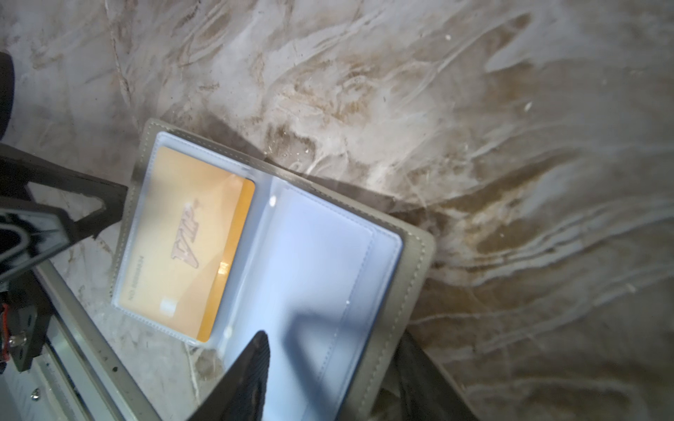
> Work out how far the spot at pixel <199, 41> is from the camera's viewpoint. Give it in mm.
It's 157 mm away.
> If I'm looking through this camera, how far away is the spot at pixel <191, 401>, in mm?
That's 144 mm.
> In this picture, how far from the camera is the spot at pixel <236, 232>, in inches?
Somewhere near 4.6 in.
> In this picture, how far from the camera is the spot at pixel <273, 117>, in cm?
About 12.9 cm.
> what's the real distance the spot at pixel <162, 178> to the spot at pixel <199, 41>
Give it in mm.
roughly 96 mm
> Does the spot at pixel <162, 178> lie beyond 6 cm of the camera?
Yes.
